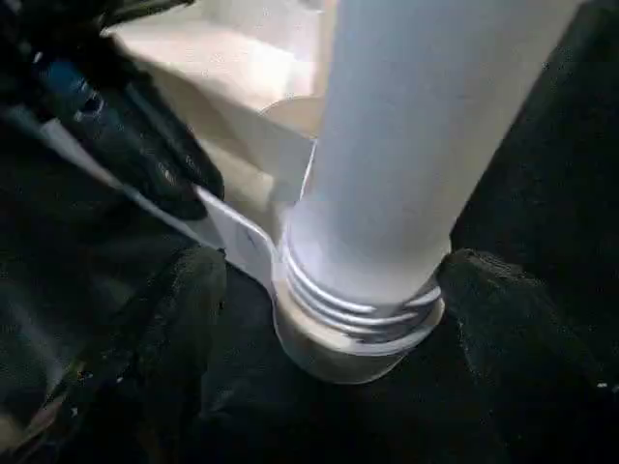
- Please tell me the depth of the spot at pixel (101, 104) as seen from the camera. A rough figure will do. Tell me briefly.
- About 14 cm.
- Straight-line distance, the spot at pixel (101, 104) to the spot at pixel (287, 427)? A rough figure will do. Tell me briefly.
- approx 14 cm
- What distance is the spot at pixel (287, 427) from the camera at? A rough figure will do. Tell me briefly.
- 15 cm from the camera.
- How far away does the spot at pixel (347, 425) sit from the point where this was shot? A rough figure will do. Tell me briefly.
- Around 15 cm.
- Camera-to-spot at pixel (299, 395) range? A rough figure will do. Answer in a sentence.
- Its depth is about 16 cm.
- Let me know the depth of the spot at pixel (313, 429). A rough figure will do. Tell me briefly.
- Approximately 15 cm.
- Guess how far the spot at pixel (272, 374) is from the lens. A rough figure will do. Answer in a sentence.
- The camera is 16 cm from the spot at pixel (272, 374).
- How far from the camera would you say the spot at pixel (81, 68) is? A rough figure will do. Tell me briefly.
- 14 cm.
